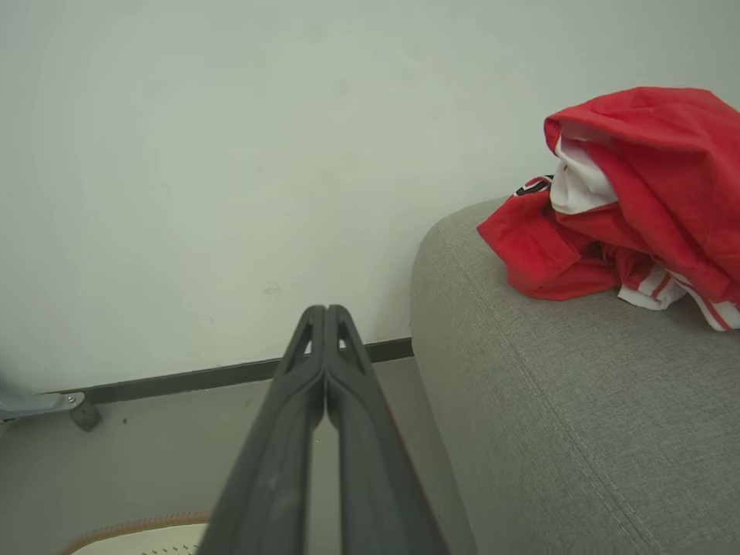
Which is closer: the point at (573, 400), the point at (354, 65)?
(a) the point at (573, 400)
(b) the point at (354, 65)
a
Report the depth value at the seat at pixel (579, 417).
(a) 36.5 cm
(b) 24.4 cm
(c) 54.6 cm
b
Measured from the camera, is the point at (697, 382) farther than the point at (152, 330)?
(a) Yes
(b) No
b
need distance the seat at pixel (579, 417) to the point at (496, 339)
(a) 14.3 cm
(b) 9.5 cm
b
